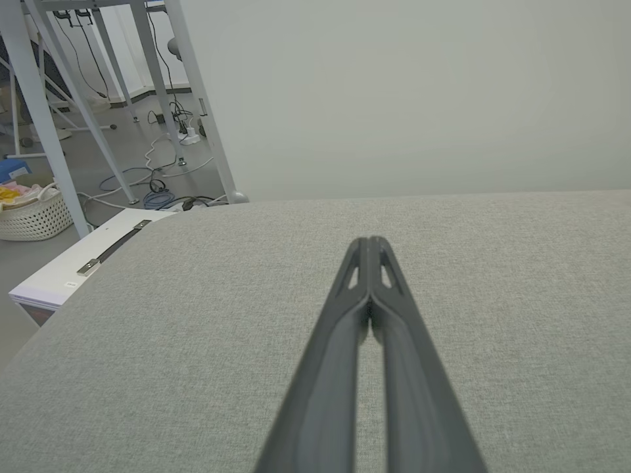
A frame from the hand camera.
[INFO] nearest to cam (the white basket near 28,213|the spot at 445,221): the spot at 445,221
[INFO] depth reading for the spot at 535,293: 27 cm
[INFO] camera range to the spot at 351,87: 59 cm
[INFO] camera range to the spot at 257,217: 46 cm
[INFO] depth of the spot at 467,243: 34 cm
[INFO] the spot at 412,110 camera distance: 59 cm
